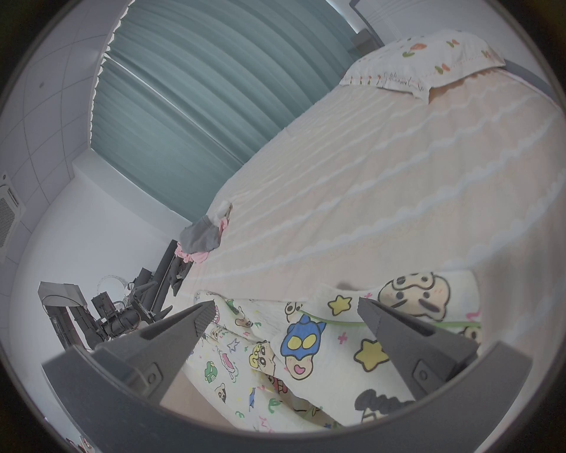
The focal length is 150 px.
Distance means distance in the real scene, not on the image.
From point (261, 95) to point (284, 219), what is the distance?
4.548 ft

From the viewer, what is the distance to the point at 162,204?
2.185m

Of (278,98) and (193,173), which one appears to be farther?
(193,173)

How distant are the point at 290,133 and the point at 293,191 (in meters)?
0.619

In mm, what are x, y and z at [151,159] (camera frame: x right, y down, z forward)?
(-1764, -911, 1543)

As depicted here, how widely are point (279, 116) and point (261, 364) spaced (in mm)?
1596

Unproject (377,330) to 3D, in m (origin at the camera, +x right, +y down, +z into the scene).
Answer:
(0.053, 0.058, 0.066)

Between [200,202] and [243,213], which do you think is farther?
[200,202]

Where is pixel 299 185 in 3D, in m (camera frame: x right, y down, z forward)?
(0.039, -0.100, 0.361)

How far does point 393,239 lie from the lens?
0.476 ft

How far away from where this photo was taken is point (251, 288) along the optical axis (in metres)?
0.277

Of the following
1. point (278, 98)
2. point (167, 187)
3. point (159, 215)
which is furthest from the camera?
point (159, 215)

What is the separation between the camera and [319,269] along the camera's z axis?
0.646 feet

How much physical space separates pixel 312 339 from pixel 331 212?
0.181m

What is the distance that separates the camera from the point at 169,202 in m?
2.142

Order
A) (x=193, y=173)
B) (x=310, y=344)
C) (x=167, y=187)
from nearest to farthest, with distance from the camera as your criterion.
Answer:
(x=310, y=344) → (x=193, y=173) → (x=167, y=187)

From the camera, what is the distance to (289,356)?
108 millimetres

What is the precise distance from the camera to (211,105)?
3.725 feet

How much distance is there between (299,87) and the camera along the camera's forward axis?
3.328 ft

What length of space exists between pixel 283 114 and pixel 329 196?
53.57 inches

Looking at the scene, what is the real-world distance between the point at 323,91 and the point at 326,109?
0.757 m

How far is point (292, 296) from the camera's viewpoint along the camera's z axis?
8.02 inches

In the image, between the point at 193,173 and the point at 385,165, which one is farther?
the point at 193,173
